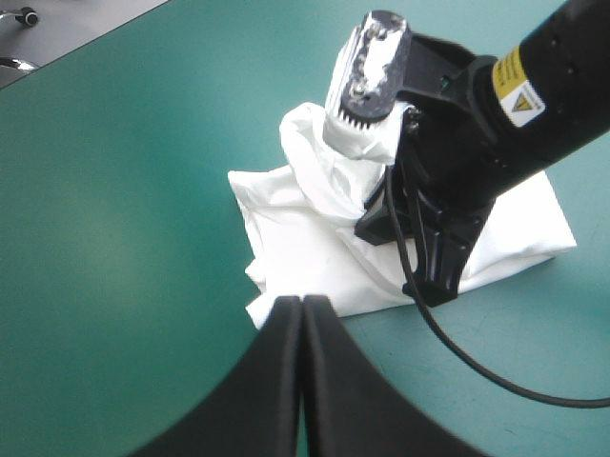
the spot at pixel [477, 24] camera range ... 480 mm
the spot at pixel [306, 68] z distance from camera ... 498 mm
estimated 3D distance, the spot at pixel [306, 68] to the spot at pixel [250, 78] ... 61 mm
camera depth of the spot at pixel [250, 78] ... 505 mm
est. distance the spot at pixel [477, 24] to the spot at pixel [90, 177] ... 429 mm
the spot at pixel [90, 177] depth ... 498 mm
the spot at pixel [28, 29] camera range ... 1682 mm
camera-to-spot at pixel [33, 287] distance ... 467 mm
